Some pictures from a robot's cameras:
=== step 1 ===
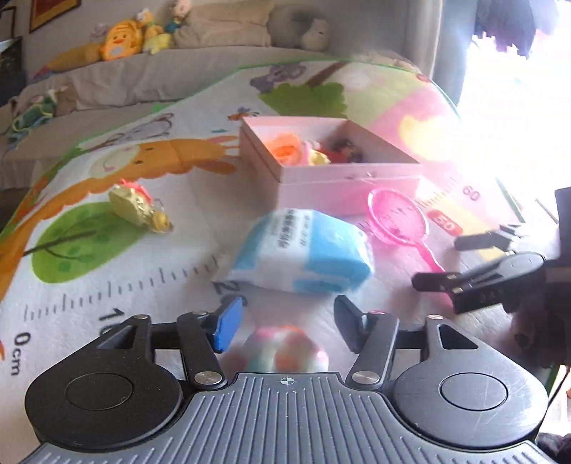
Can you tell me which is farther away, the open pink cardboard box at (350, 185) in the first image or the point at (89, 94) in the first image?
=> the point at (89, 94) in the first image
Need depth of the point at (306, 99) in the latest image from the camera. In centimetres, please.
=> 57.5 centimetres
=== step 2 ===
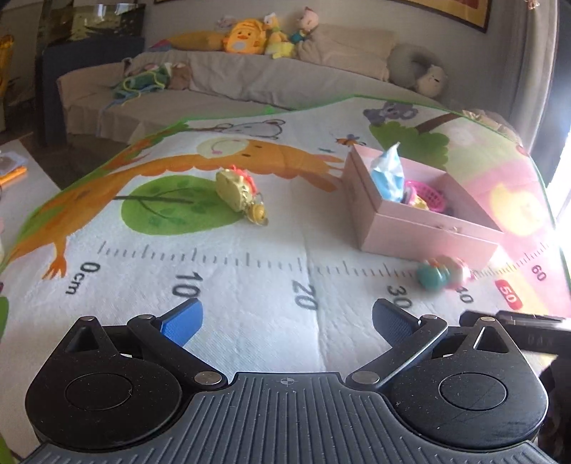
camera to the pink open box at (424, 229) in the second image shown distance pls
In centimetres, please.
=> 27.2 centimetres
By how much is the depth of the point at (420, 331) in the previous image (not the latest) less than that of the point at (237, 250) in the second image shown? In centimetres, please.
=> 17.7 centimetres
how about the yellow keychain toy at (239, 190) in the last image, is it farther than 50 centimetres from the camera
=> nope
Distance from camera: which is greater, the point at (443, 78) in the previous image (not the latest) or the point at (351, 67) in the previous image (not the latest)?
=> the point at (443, 78) in the previous image (not the latest)
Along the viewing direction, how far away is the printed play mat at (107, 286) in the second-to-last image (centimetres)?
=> 19.4 centimetres
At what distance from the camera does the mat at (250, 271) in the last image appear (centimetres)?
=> 23.9 centimetres
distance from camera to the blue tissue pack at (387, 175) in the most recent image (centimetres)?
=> 32.7 centimetres
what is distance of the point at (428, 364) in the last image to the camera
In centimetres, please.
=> 6.2 centimetres
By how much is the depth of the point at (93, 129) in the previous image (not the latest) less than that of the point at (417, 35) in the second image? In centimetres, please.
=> 15.6 centimetres
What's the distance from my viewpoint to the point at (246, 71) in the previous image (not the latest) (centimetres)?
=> 73.2 centimetres
